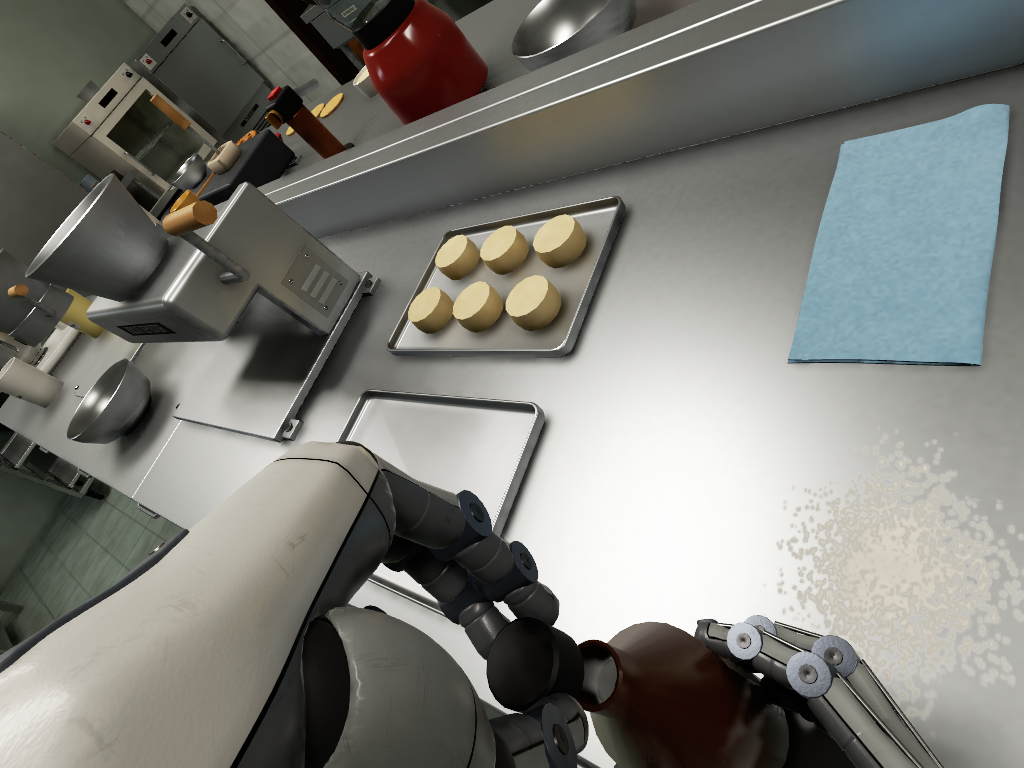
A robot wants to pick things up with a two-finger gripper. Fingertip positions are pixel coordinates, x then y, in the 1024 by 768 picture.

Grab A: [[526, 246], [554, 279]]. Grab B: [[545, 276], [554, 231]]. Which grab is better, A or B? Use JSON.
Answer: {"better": "B", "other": "slips"}

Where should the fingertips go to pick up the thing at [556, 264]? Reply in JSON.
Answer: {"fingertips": [[537, 270], [593, 224]]}

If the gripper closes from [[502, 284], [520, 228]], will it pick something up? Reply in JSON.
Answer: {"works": true}

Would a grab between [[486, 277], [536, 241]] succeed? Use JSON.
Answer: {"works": true}

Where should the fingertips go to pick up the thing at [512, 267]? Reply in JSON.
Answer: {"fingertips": [[487, 279], [535, 235]]}

